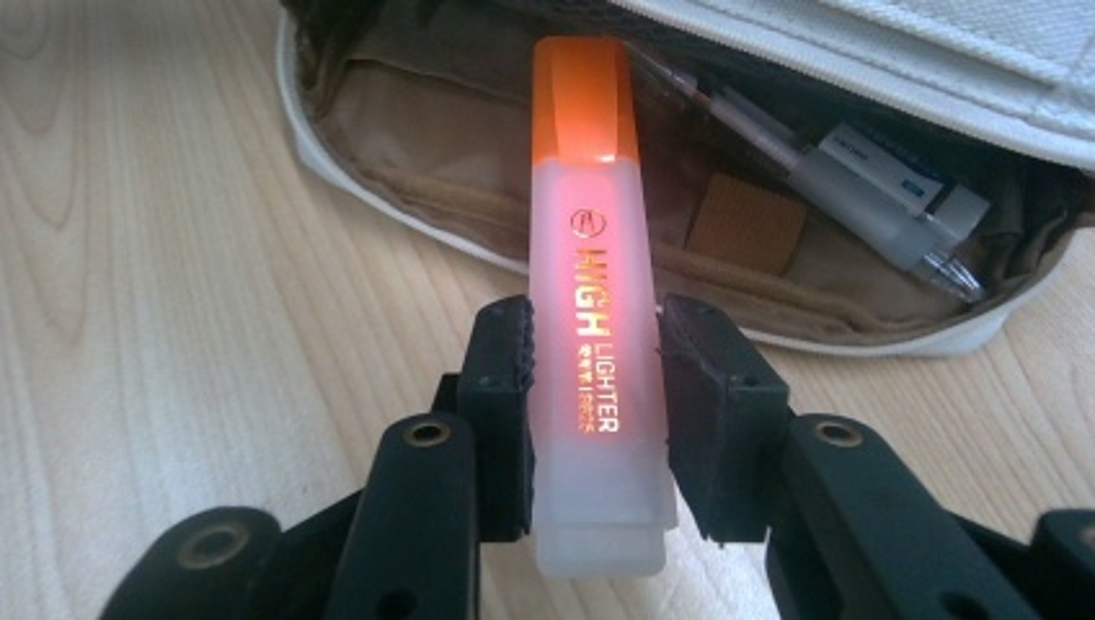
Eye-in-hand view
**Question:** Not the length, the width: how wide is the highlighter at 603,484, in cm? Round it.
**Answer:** roughly 2 centimeters

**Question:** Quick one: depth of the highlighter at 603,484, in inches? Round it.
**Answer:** roughly 3 inches

